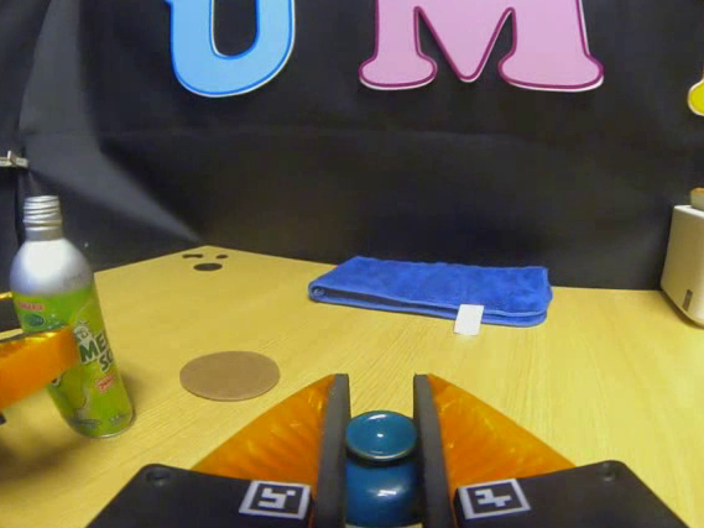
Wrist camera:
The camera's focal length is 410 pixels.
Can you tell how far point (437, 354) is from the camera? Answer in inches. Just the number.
16.8
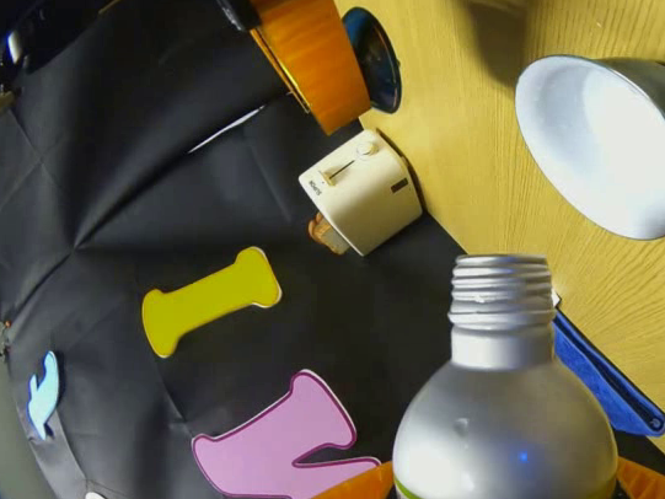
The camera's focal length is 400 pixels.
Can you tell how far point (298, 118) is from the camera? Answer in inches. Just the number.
30.1
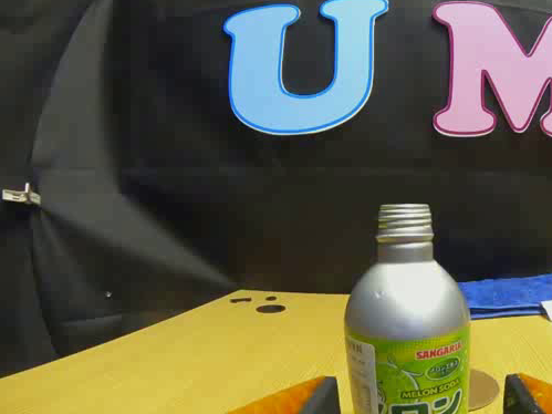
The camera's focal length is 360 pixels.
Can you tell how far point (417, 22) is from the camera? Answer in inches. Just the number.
20.6
